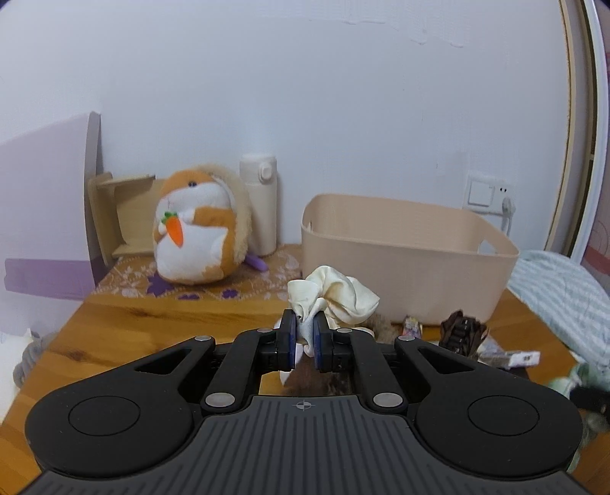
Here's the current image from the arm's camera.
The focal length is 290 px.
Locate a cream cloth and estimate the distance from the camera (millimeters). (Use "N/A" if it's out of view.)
(335, 298), 163 mm
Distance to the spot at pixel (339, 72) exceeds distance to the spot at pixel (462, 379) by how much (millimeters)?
About 389 mm.
